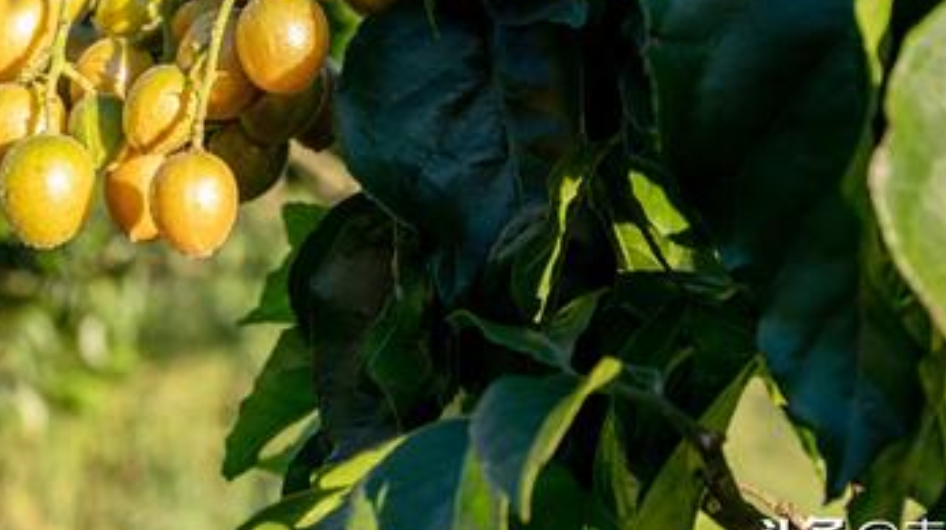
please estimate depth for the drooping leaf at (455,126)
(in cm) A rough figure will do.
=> 54 centimeters
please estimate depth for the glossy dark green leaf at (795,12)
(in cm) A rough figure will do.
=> 46 centimeters
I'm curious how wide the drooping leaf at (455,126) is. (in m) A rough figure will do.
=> 0.05 meters
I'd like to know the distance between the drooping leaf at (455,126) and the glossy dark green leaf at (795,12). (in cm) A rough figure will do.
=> 10 centimeters
